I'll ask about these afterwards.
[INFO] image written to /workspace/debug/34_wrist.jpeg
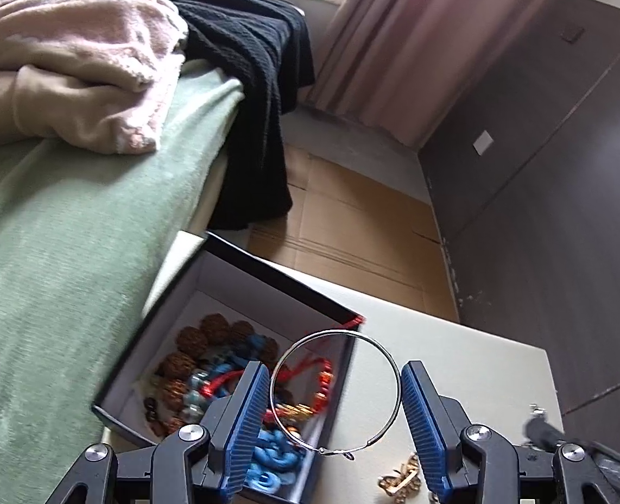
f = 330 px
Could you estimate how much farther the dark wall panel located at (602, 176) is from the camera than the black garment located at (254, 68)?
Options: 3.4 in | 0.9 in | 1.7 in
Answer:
3.4 in
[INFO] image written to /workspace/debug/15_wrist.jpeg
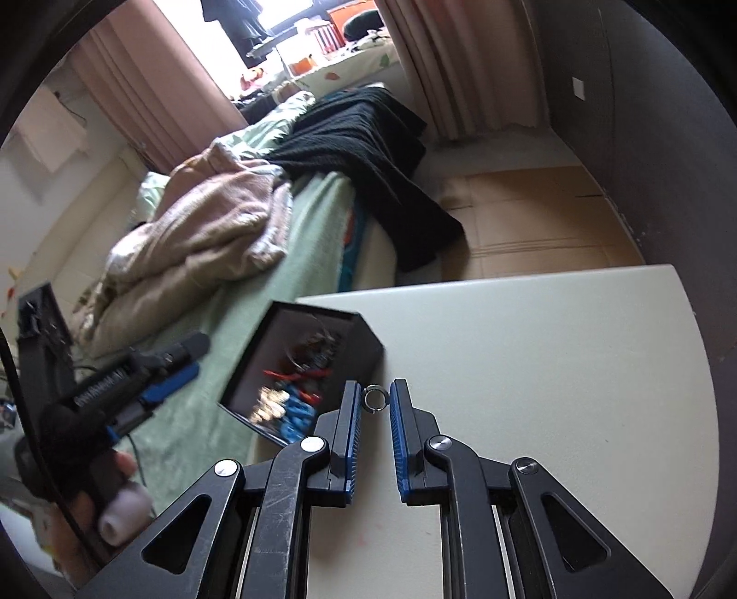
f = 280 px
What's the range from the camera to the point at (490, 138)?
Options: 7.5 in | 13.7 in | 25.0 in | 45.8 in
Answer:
45.8 in
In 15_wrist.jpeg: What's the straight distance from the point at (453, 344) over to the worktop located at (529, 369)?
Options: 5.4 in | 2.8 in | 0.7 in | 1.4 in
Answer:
2.8 in
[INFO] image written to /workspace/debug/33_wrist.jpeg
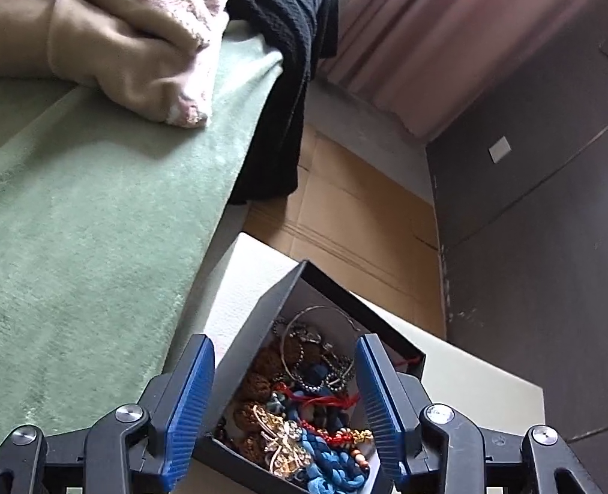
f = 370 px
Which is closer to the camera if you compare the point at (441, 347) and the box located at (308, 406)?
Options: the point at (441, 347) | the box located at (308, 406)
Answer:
the box located at (308, 406)
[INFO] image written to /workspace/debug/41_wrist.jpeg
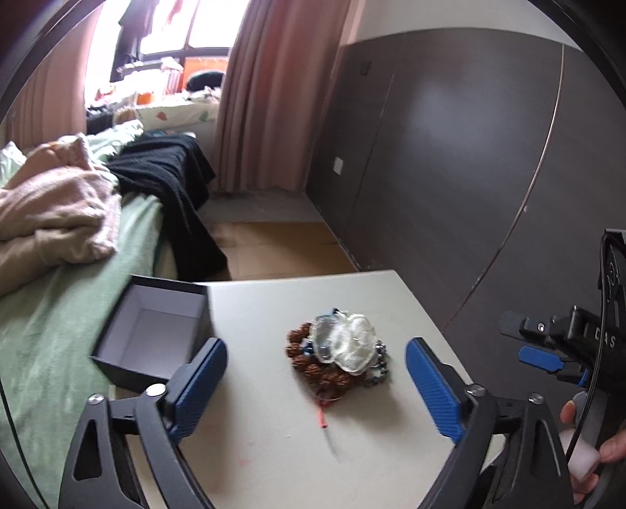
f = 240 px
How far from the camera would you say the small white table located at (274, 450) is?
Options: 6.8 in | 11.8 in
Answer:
6.8 in
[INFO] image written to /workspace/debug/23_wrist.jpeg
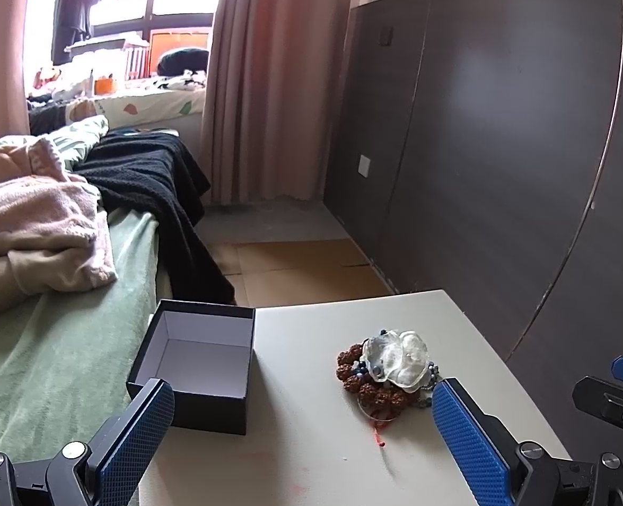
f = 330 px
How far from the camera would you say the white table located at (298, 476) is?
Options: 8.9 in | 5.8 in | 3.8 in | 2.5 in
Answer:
8.9 in
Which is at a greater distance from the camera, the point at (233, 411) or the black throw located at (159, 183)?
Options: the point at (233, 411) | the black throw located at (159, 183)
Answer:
the black throw located at (159, 183)
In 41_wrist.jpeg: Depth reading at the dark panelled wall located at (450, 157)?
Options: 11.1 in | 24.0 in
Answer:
24.0 in
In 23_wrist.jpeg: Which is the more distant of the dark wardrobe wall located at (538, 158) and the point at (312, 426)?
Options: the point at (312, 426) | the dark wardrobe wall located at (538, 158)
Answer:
the dark wardrobe wall located at (538, 158)
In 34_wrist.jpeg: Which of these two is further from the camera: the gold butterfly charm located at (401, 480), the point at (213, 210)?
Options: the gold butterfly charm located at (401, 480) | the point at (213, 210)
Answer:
the point at (213, 210)
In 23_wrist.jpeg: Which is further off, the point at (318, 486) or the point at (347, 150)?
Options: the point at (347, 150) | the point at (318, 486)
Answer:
the point at (347, 150)
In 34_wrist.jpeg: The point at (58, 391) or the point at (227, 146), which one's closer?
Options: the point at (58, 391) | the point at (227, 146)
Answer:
the point at (58, 391)
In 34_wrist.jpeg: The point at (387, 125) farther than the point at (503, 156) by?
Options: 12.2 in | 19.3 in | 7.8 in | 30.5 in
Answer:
19.3 in
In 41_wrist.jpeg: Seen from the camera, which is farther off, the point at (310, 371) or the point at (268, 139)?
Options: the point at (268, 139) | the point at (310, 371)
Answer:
the point at (268, 139)
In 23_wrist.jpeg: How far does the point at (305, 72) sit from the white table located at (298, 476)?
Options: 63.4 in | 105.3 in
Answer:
63.4 in
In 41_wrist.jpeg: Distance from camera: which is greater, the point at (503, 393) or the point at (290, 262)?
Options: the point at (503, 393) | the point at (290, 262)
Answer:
the point at (290, 262)
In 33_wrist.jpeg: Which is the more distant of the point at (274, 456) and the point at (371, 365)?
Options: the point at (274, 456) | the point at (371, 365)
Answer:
the point at (274, 456)
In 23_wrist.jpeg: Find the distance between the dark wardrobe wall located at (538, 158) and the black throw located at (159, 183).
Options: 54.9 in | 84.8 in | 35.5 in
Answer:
35.5 in
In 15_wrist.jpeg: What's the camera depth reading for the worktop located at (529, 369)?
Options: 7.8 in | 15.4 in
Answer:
7.8 in
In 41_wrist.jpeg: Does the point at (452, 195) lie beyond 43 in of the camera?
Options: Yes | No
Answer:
No
